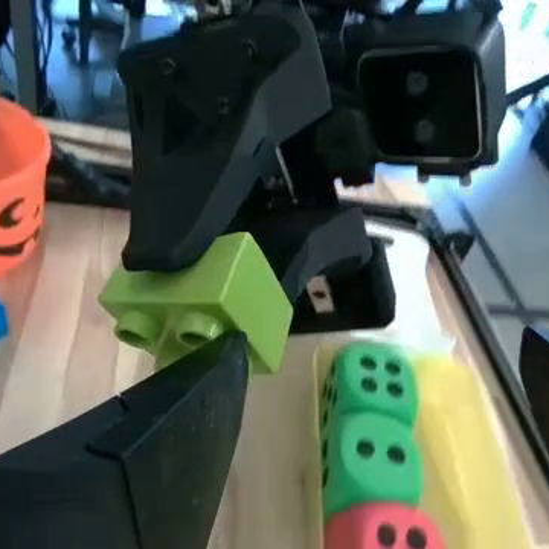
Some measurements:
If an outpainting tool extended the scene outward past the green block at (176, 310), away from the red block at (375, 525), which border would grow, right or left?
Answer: left
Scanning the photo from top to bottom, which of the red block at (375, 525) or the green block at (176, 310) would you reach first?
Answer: the green block
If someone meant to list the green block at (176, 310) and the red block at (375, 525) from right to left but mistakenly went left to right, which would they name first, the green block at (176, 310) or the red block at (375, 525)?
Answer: the green block
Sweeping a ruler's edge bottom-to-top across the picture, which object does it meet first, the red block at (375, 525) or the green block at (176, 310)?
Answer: the red block
